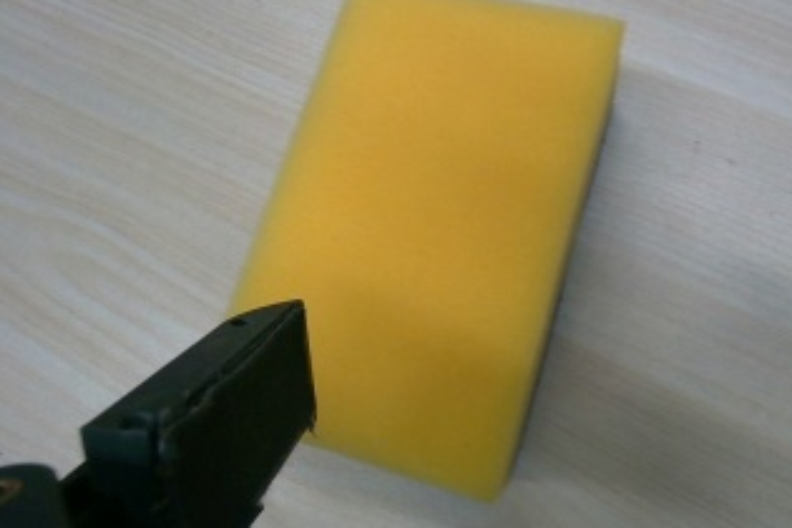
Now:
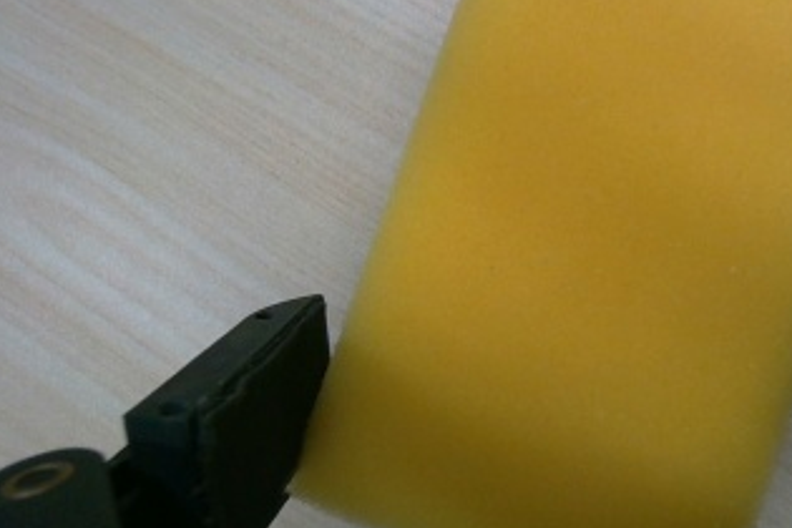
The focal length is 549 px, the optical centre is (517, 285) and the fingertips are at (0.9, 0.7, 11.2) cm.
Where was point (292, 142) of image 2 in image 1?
[240, 194]
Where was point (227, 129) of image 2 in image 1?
[195, 192]
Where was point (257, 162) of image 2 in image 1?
[216, 212]
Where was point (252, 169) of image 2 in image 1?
[214, 218]
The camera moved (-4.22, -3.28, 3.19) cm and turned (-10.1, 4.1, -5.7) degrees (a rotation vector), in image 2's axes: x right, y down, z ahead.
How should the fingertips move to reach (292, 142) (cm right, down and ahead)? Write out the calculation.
In image 1: (240, 194)
Lens distortion: small
With the camera's turn undone = (240, 194) rotated by (10.1, -4.1, 5.7) degrees = (189, 52)
Parallax in x = 189 - 292 = -103 px
Pixels from centre = 189 - 517 = -328 px
Depth = (focal length * move right - pixels from centre * move ahead) / parallax = (549 * (-4.22) - (-328) * 3.19) / (-103) = (-2316.78 - (-1046.32)) / (-103) = -1270.46 / (-103) = 12.3 cm
Right of the camera = (x - centre x) * depth / focal length = (292 - 517) * 12.3 / 549 = -5.0 cm
Down from the camera = (y - centre y) * depth / focal length = (142 - 285) * 12.3 / 549 = -3.2 cm
Offset = (right, down, depth) - fingertips = (-5.0, -3.2, 12.3) - (0.9, 0.7, 11.2) = (-5.9, -3.9, 1.1) cm
Between the fingers? no
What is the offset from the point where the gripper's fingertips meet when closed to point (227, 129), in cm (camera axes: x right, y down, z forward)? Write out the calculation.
In image 1: (195, 192)
Lens distortion: small
With the camera's turn undone = (195, 192) rotated by (10.1, -4.1, 5.7) degrees = (137, 43)
Parallax in x = 137 - 227 = -90 px
Pixels from centre = 137 - 517 = -380 px
Depth = (focal length * move right - pixels from centre * move ahead) / parallax = (549 * (-4.22) - (-380) * 3.19) / (-90) = (-2316.78 - (-1212.2)) / (-90) = -1104.58 / (-90) = 12.3 cm
Right of the camera = (x - centre x) * depth / focal length = (227 - 517) * 12.3 / 549 = -6.5 cm
Down from the camera = (y - centre y) * depth / focal length = (129 - 285) * 12.3 / 549 = -3.5 cm
Offset = (right, down, depth) - fingertips = (-6.5, -3.5, 12.3) - (0.9, 0.7, 11.2) = (-7.4, -4.2, 1.1) cm
Between the fingers? no
